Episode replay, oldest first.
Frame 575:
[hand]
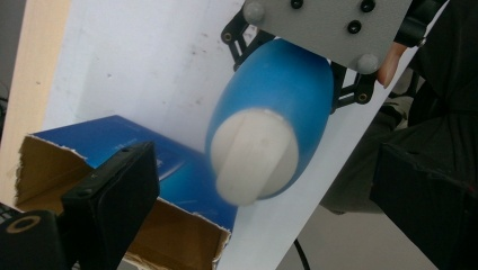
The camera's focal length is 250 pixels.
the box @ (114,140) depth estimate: 33.2 cm
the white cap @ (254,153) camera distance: 8.2 cm
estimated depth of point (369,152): 49.1 cm
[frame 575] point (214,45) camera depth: 37.4 cm
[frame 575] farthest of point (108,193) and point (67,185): point (67,185)
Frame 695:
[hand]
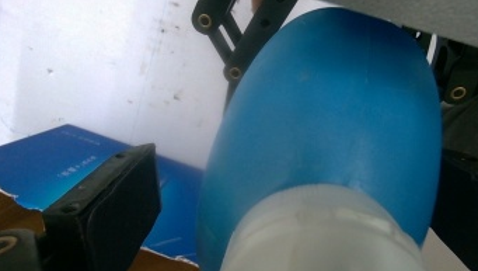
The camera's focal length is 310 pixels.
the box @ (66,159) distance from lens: 31.5 cm
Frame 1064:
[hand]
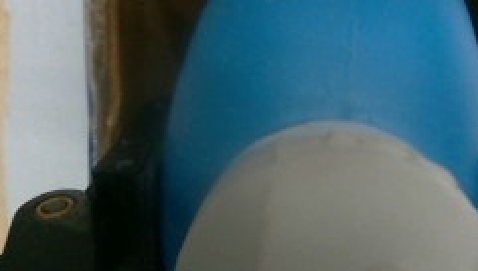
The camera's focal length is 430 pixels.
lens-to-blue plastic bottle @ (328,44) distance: 6.6 cm
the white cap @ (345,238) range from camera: 5.1 cm
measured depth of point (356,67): 6.5 cm
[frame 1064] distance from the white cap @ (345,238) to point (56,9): 26.3 cm
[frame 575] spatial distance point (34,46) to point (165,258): 42.2 cm
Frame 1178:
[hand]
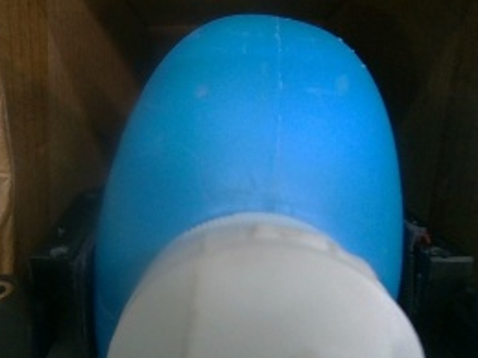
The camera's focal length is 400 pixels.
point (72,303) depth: 7.0 cm
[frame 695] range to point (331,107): 7.4 cm
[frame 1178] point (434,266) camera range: 7.5 cm
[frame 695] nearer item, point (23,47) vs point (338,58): point (338,58)
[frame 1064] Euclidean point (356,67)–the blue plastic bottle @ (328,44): 0.6 cm
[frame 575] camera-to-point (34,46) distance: 42.2 cm
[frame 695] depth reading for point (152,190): 9.7 cm
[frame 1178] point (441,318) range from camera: 7.8 cm
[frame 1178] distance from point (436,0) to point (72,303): 9.9 cm
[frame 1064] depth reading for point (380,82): 6.5 cm
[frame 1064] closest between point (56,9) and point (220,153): point (220,153)
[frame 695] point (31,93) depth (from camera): 39.0 cm
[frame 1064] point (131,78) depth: 9.0 cm
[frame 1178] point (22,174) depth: 6.6 cm
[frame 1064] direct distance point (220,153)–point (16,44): 25.4 cm
